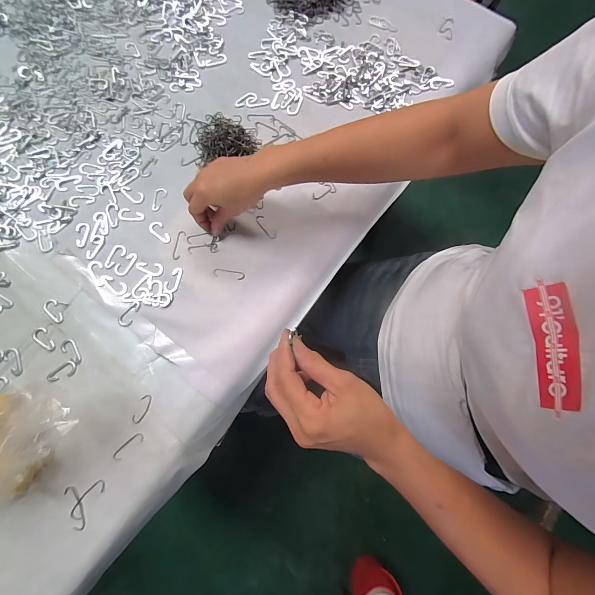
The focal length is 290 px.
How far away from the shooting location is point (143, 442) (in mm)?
361

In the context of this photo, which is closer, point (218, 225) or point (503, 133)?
point (503, 133)

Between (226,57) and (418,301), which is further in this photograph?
(226,57)

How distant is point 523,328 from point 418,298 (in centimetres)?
16.6

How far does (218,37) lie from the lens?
1.599 ft

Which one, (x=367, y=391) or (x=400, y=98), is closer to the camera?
(x=367, y=391)

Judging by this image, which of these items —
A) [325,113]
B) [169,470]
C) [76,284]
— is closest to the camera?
[169,470]

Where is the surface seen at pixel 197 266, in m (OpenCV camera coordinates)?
(-0.140, -0.043, 0.411)

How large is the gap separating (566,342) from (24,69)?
2.581ft

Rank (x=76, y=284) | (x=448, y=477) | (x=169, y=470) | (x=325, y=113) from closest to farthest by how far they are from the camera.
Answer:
1. (x=448, y=477)
2. (x=169, y=470)
3. (x=76, y=284)
4. (x=325, y=113)

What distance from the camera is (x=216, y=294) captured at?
400mm

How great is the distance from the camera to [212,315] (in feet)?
1.285

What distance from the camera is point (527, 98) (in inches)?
8.73

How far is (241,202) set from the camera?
34.9cm

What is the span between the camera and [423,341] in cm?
35.1

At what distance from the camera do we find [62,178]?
0.439 metres

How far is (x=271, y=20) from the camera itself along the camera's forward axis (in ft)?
1.639

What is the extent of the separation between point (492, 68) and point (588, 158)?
0.436 m

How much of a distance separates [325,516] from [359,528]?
4.81 inches

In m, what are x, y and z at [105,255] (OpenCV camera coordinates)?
(-0.269, -0.059, 0.412)

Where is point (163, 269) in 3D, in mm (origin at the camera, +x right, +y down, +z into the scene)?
(-187, -39, 409)

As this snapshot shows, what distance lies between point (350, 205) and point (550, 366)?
0.309 meters

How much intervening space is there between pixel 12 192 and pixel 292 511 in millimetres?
1207
